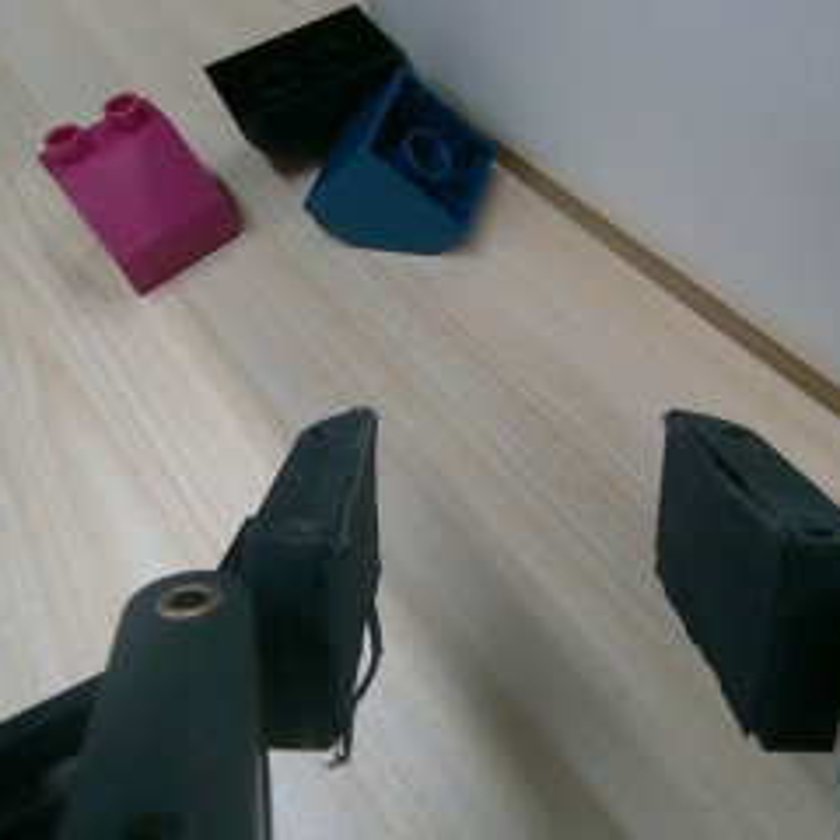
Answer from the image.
**Question:** Determine whether the pink brick at (138,187) is wider than 0.7 inches.
**Answer:** yes

**Question:** At what distance from the camera does the pink brick at (138,187) appear? No need to be exact.
**Answer:** That's 7 inches.

